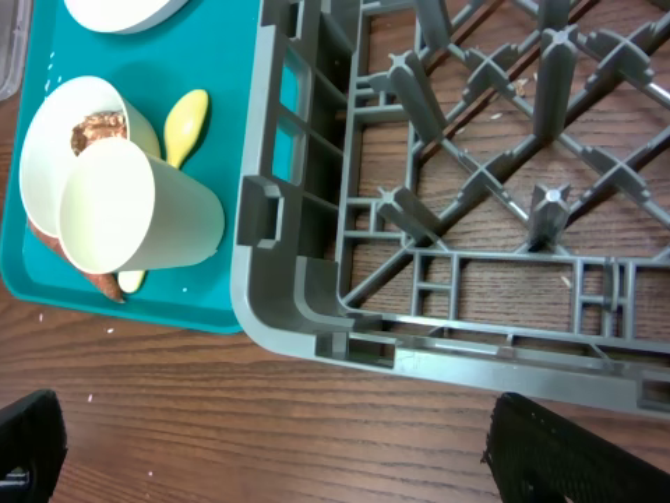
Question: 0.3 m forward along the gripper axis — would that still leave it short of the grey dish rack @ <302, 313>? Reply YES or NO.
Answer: NO

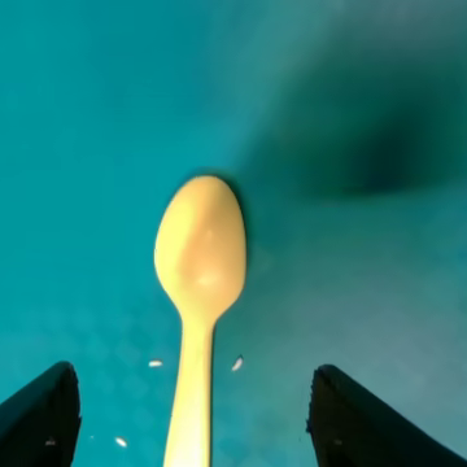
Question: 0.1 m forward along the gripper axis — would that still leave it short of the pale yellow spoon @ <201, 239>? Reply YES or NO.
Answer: NO

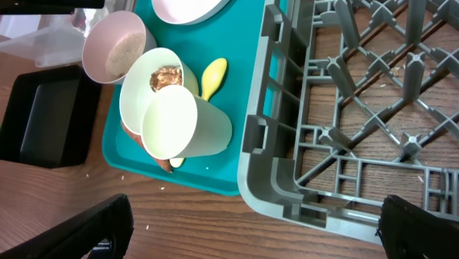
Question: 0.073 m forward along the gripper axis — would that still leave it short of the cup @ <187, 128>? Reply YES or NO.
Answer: YES

